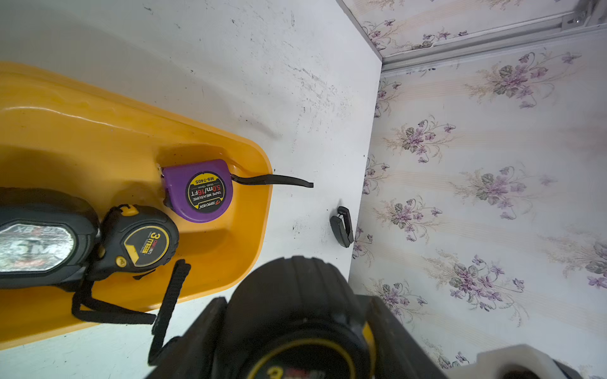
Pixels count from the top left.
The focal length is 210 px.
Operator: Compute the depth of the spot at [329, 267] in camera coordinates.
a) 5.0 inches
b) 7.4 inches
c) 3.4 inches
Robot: c
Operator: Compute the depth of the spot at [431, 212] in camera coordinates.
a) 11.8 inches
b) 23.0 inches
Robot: b
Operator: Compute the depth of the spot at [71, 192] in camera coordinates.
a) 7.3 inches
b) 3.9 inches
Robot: a
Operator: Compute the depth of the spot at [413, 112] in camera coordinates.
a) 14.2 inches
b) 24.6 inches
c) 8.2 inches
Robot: b
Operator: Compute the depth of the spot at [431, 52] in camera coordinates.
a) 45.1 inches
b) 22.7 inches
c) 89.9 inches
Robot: b
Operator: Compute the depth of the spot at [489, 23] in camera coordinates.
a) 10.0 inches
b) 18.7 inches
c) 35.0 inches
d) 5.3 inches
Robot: b
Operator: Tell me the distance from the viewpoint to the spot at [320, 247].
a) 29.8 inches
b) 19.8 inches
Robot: b
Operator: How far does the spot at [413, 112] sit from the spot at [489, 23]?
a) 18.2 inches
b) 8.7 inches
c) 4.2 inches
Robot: b
